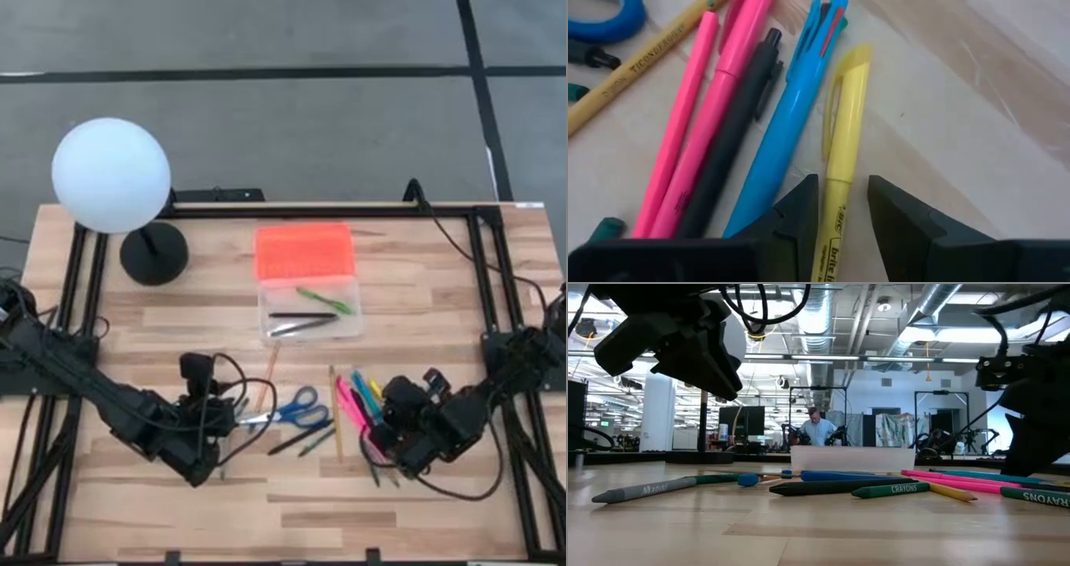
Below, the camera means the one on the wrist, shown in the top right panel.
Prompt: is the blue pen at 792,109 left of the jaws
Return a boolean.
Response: True

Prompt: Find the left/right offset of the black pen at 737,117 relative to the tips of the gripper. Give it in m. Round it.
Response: Left by 0.04 m

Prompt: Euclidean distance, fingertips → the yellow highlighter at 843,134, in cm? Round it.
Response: 2 cm

